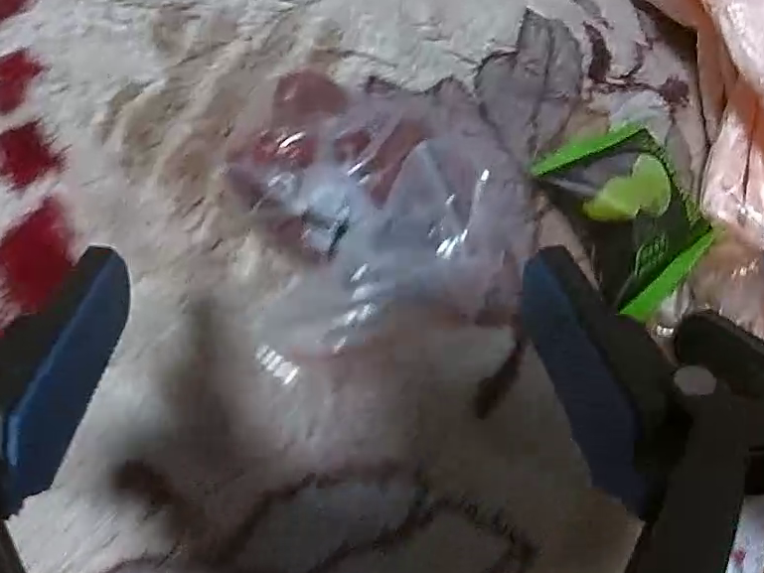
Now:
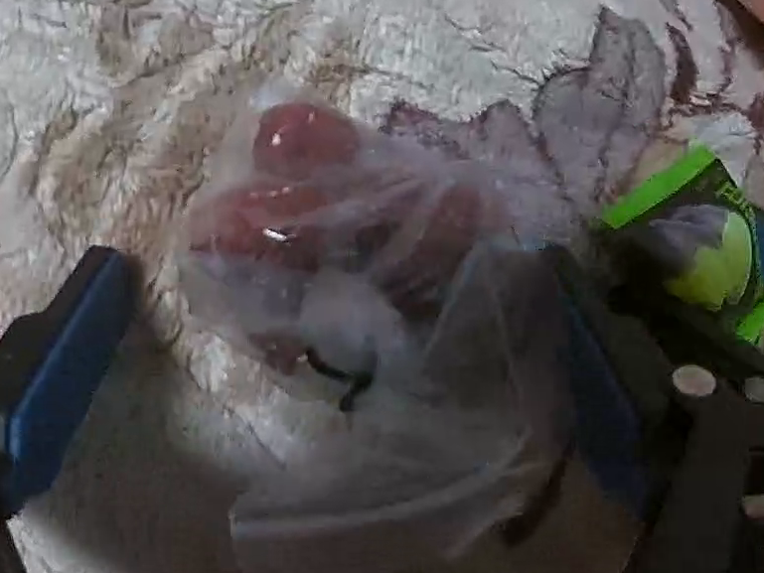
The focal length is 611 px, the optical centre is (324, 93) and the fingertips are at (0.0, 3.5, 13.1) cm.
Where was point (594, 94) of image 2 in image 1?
[522, 73]
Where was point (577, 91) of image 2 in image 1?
[509, 70]
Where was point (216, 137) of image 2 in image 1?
[242, 100]
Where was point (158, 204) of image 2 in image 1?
[204, 142]
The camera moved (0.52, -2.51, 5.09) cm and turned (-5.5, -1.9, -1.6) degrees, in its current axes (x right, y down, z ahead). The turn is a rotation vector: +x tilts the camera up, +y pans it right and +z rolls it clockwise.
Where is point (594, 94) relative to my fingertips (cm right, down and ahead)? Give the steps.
Match in image 1: (522, 73)
Lens distortion: significant, but it mostly cancels in the depth
Without the rotation = (522, 73) rotated by (5.5, 1.9, 1.6) degrees = (548, 19)
Disparity in y = 19 - 94 = -75 px
Pixels from centre = 19 - 93 = -74 px
Depth = (focal length * move down - pixels from centre * move ahead) / disparity = (611 * (-2.51) - (-74) * 5.09) / (-75) = (-1533.61 - (-376.66)) / (-75) = -1156.95 / (-75) = 15.4 cm
Right of the camera ~ 7.3 cm
Down from the camera ~ 0.0 cm
From the fingertips = (right, down, depth) - fingertips = (7.3, 0.0, 15.4) - (0.0, 3.5, 13.1) = (7.3, -3.5, 2.3) cm
Would closing now pinch that exact spot? no
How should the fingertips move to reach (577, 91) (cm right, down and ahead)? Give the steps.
Match in image 1: (509, 70)
Lens distortion: significant, but it mostly cancels in the depth
Without the rotation = (509, 70) rotated by (5.5, 1.9, 1.6) degrees = (534, 16)
Disparity in y = 16 - 91 = -75 px
Pixels from centre = 16 - 93 = -77 px
Depth = (focal length * move down - pixels from centre * move ahead) / disparity = (611 * (-2.51) - (-77) * 5.09) / (-75) = (-1533.61 - (-391.93)) / (-75) = -1141.68 / (-75) = 15.2 cm
Right of the camera ~ 6.7 cm
Down from the camera ~ 0.0 cm
From the fingertips = (right, down, depth) - fingertips = (6.7, 0.0, 15.2) - (0.0, 3.5, 13.1) = (6.7, -3.5, 2.1) cm
Would closing now pinch that exact spot? no
